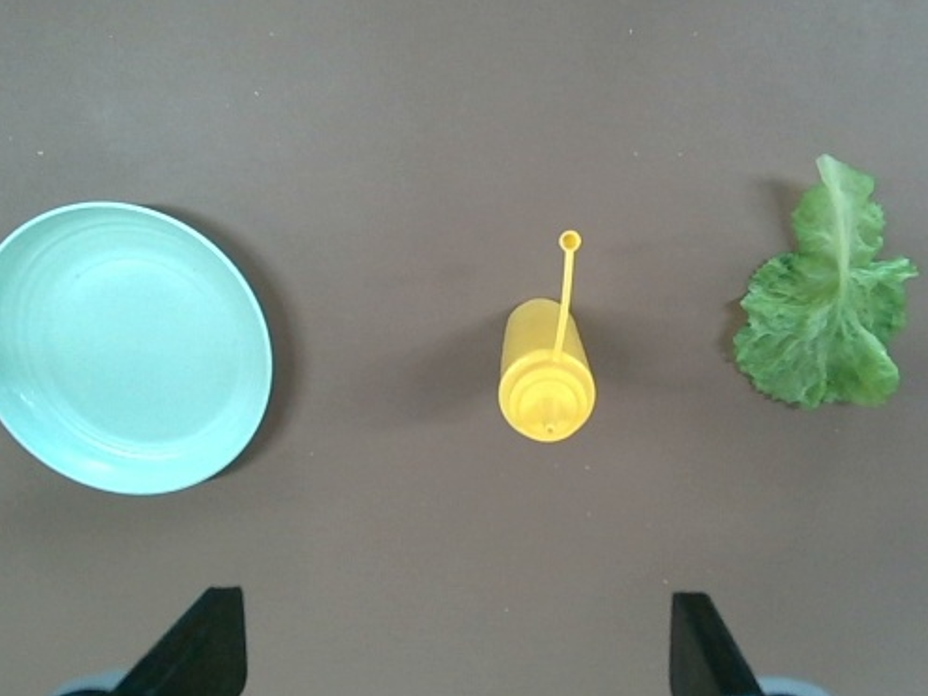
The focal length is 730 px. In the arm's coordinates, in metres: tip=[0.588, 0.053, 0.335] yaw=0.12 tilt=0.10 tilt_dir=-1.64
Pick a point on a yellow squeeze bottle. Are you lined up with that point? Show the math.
Yellow squeeze bottle: at (548, 387)
Going straight down, the gripper lands at: (498, 345)
Error right in the image ≈ 0.026 m
Error up in the image ≈ 0.001 m
Image right, in the arm's axes = (cos(yaw), sin(yaw)) = (cos(0.12), sin(0.12)) = (0.993, 0.120)
Image up, in the arm's axes = (-sin(yaw), cos(yaw)) = (-0.120, 0.993)
Move = error right * image right + error up * image up = 0.026 * (0.993, 0.120) + 0.001 * (-0.120, 0.993) = (0.026, 0.004) m
Goal = tip + move = (0.588, 0.053) + (0.026, 0.004) = (0.614, 0.057) m
Length of the move = sqrt(0.026^2 + 0.004^2) = 0.026 m
Lined up (within 0.02 m)? 0.026 >= 0.02, so no
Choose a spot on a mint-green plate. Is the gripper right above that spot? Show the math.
Mint-green plate: at (122, 340)
Going straight down, the gripper lands at: (498, 345)
Error right in the image ≈ -0.257 m
Error up in the image ≈ -0.004 m
Image right, in the arm's axes = (cos(yaw), sin(yaw)) = (cos(0.12), sin(0.12)) = (0.993, 0.120)
Image up, in the arm's axes = (-sin(yaw), cos(yaw)) = (-0.120, 0.993)
Move = error right * image right + error up * image up = -0.257 * (0.993, 0.120) + (-0.004) * (-0.120, 0.993) = (-0.255, -0.035) m
Goal = tip + move = (0.588, 0.053) + (-0.255, -0.035) = (0.333, 0.018) m
Length of the move = sqrt((-0.255)^2 + (-0.035)^2) = 0.257 m
Lined up (within 0.02 m)? 0.257 >= 0.02, so no
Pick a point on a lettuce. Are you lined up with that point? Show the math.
Lettuce: at (822, 304)
Going straight down, the gripper lands at: (498, 345)
Error right in the image ≈ 0.209 m
Error up in the image ≈ 0.017 m
Image right, in the arm's axes = (cos(yaw), sin(yaw)) = (cos(0.12), sin(0.12)) = (0.993, 0.120)
Image up, in the arm's axes = (-sin(yaw), cos(yaw)) = (-0.120, 0.993)
Move = error right * image right + error up * image up = 0.209 * (0.993, 0.120) + 0.017 * (-0.120, 0.993) = (0.205, 0.042) m
Goal = tip + move = (0.588, 0.053) + (0.205, 0.042) = (0.793, 0.095) m
Length of the move = sqrt(0.205^2 + 0.042^2) = 0.209 m
Lined up (within 0.02 m)? 0.209 >= 0.02, so no
